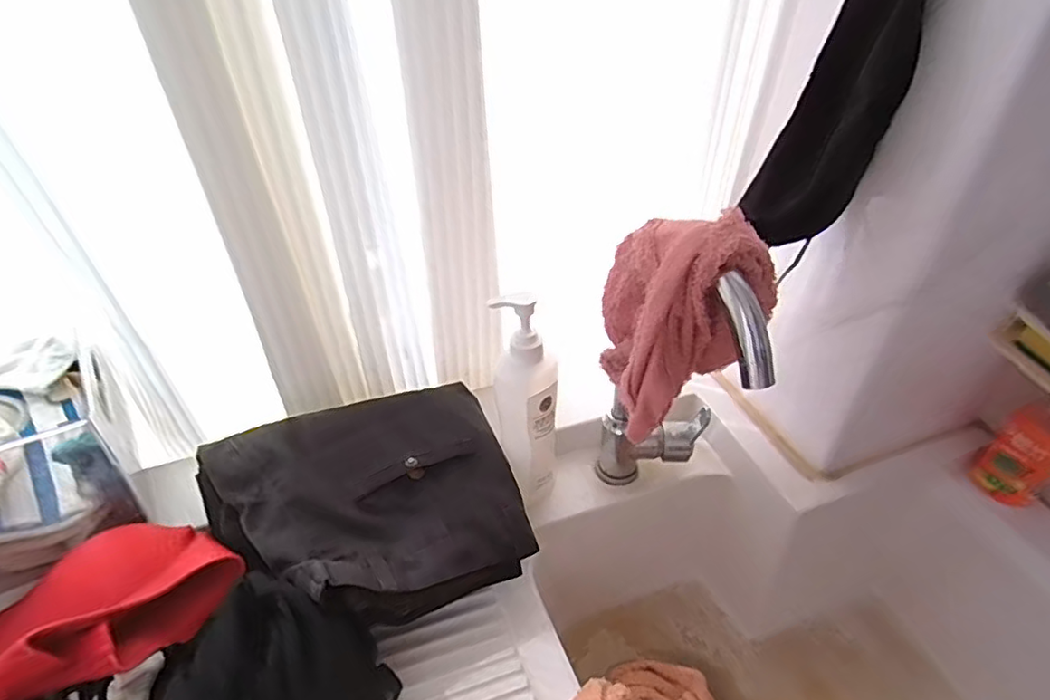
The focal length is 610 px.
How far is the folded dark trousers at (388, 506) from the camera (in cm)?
54.6
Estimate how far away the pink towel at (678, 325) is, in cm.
47.8
